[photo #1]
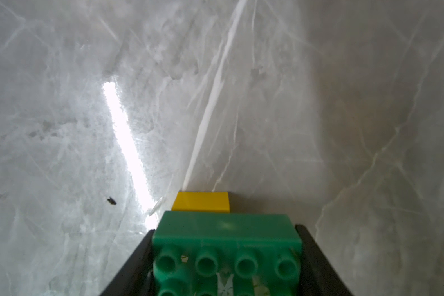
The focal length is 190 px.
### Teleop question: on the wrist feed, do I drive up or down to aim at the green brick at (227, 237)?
up

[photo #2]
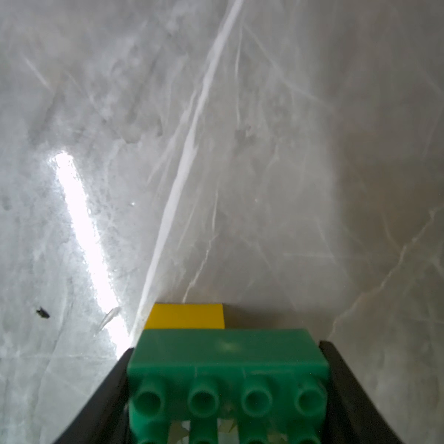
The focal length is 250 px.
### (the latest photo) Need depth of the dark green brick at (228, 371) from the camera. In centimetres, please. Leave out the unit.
7

